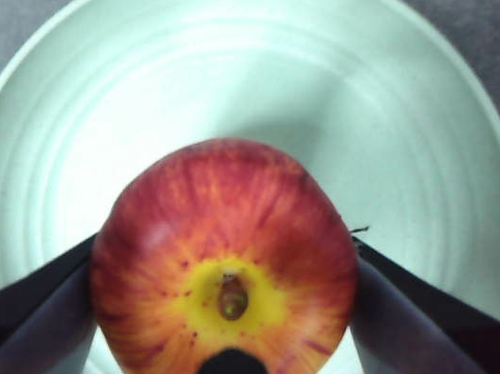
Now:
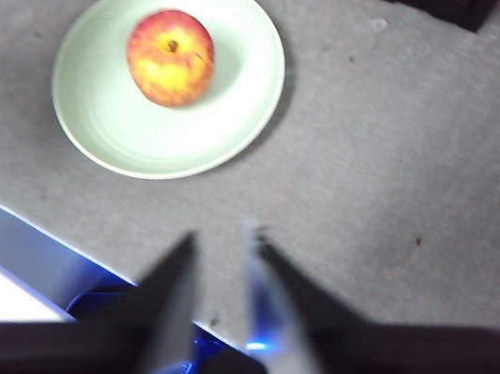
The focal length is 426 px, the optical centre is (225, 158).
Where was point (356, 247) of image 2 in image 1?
out of view
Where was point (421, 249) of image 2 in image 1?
out of view
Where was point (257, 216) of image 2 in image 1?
out of view
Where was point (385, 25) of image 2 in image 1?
out of view
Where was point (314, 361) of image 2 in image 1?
on the gripper
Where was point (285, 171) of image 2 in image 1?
out of view
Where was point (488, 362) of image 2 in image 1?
on the gripper
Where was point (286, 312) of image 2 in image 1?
on the gripper
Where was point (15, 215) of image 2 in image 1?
out of view
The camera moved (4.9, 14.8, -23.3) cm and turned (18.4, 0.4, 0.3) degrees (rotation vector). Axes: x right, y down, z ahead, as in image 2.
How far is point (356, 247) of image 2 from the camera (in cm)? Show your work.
Same point in image 1: out of view, so can't triangulate
Depth by eye ≈ 32.5 cm
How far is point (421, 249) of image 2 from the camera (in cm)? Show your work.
Same point in image 1: out of view, so can't triangulate
Depth by eye ≈ 32.1 cm
